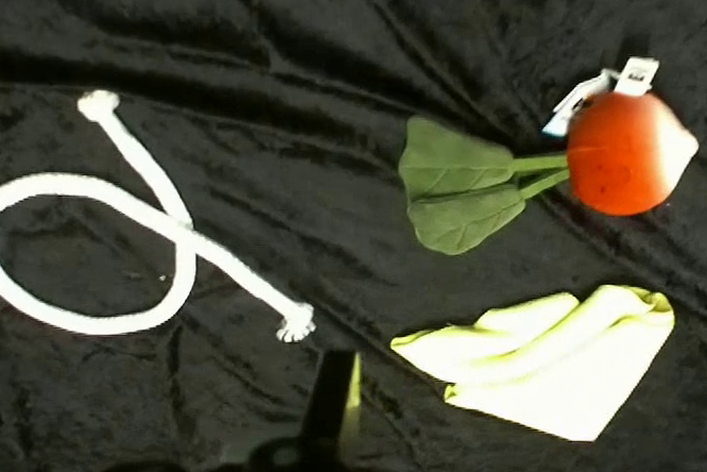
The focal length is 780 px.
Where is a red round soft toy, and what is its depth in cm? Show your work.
Pixel: (628, 148)
Edge pixels: (592, 206), (655, 98)
Size in pixels = √((655 - 592)² + (206 - 98)²) = 125 px
Physical size ≈ 7.9 cm
Distance = focal length · physical size / size in pixels = 780 · 7.9 / 125 = 49.3 cm
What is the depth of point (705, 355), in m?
0.669
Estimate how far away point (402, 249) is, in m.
0.596
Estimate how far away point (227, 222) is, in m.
0.577
